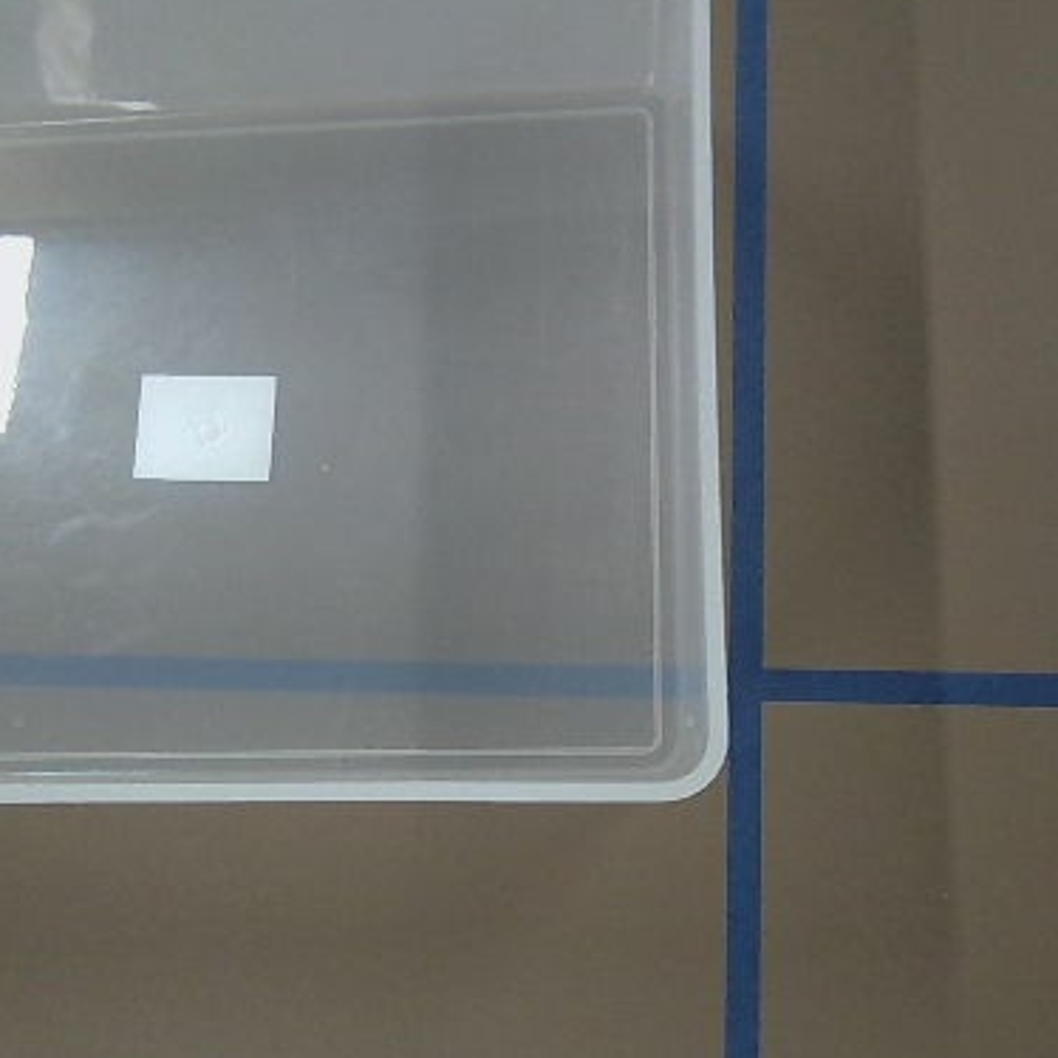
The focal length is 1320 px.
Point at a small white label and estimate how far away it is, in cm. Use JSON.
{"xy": [202, 425], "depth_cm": 42.2}
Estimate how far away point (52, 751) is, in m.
0.412
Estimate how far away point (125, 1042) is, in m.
0.399
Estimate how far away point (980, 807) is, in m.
0.388
